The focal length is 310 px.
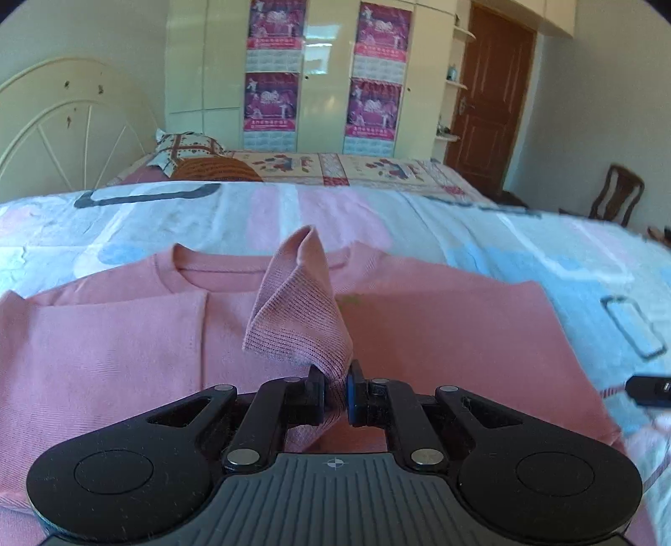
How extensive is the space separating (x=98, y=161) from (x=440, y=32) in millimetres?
2388

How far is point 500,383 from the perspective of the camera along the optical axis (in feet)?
0.626

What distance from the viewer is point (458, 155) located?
9.162 feet

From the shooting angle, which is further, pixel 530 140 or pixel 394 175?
pixel 530 140

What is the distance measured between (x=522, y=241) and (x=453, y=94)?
273.3cm

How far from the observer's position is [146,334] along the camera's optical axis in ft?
0.635

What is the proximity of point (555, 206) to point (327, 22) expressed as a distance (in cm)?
255.3

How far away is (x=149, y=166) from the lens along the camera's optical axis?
47.57 inches

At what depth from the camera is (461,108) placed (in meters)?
2.485

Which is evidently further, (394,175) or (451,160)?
(451,160)

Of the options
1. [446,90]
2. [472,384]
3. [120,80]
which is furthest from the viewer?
[446,90]

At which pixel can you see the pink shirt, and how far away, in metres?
(440, 336), 0.223 metres

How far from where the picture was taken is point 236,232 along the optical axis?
0.322 meters

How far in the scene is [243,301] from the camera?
23.4 centimetres

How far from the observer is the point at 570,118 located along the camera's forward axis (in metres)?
1.996

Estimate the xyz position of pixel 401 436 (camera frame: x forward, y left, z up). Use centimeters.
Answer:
(6.9, -1.5, -3.4)

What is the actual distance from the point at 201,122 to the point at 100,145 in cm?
102.1

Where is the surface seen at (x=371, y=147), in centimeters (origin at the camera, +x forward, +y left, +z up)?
(223.1, -26.3, 110.8)

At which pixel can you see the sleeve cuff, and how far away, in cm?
(300, 319), 13.5 cm
